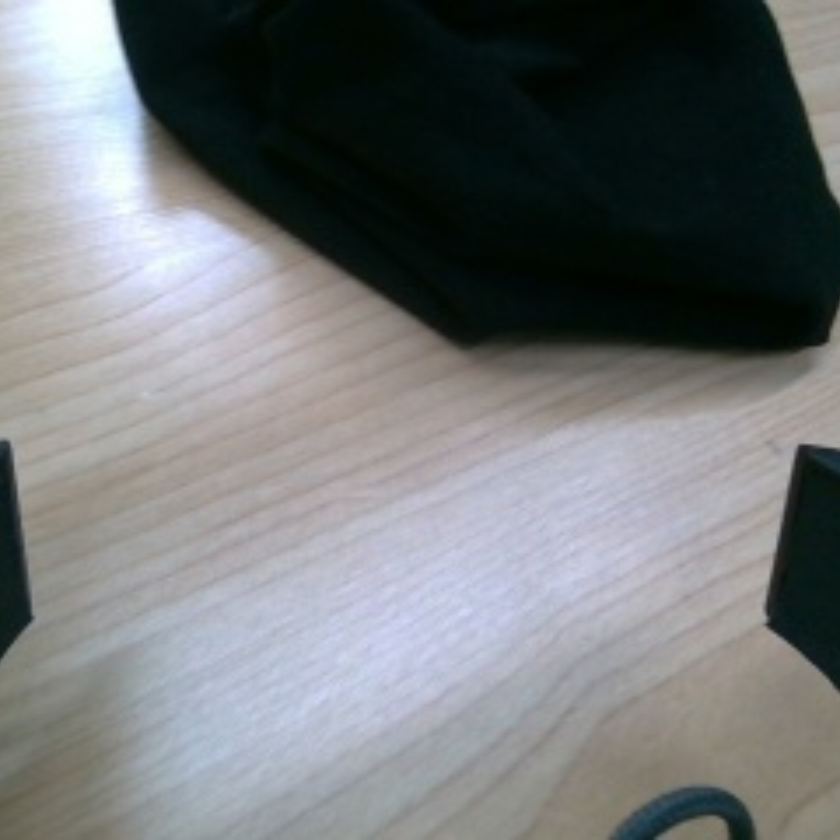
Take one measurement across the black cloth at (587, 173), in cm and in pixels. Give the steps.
Real size: about 12.9 cm
Opposite edges: (215, 173), (824, 173)
Size in the image = 824 - 215 = 609 px
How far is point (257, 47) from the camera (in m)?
0.170
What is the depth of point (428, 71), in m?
0.136
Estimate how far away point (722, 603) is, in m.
0.120
